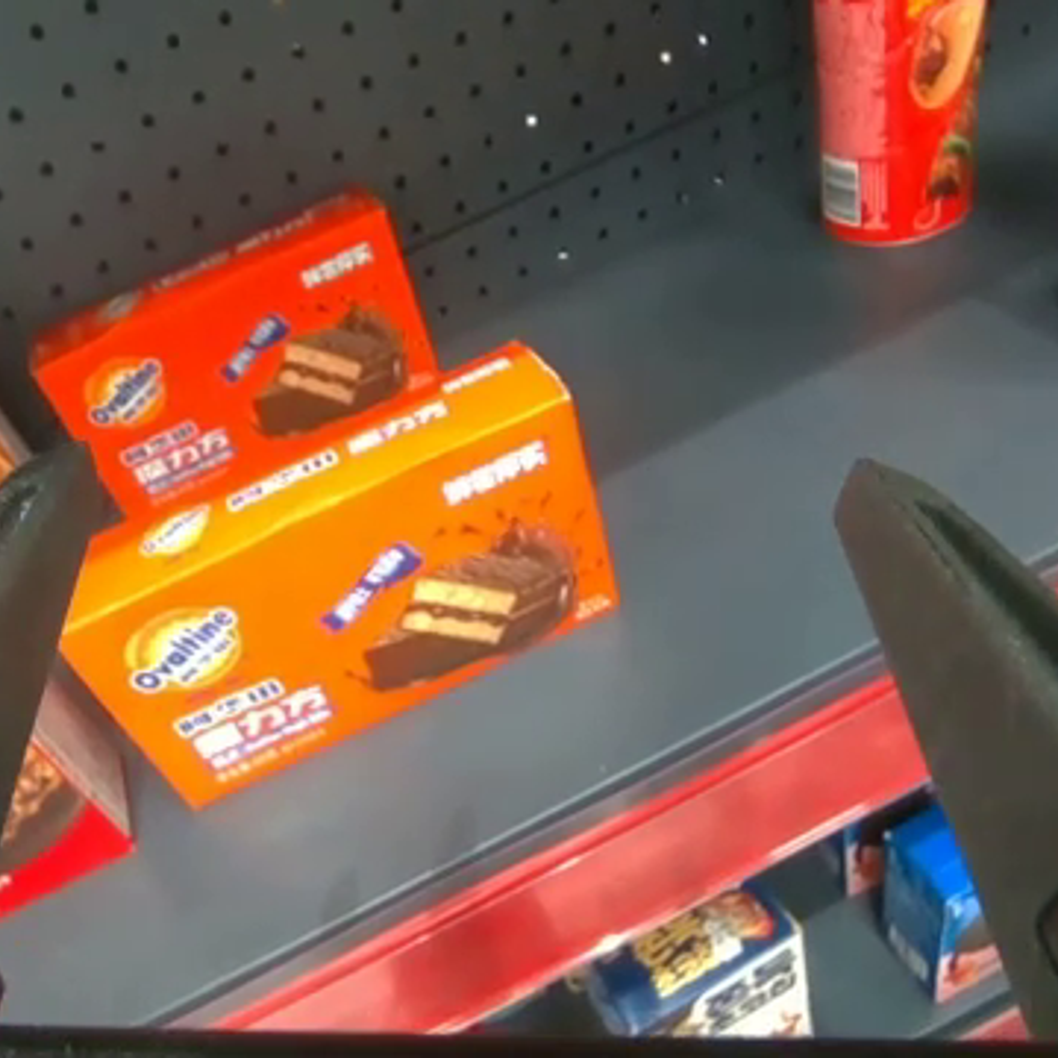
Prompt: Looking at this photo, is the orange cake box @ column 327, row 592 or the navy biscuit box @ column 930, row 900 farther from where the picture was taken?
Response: The navy biscuit box.

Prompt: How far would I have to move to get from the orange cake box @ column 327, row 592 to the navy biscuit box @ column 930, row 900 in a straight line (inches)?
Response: Approx. 17.7 in.

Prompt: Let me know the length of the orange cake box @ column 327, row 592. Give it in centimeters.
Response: Approx. 17.2 cm.

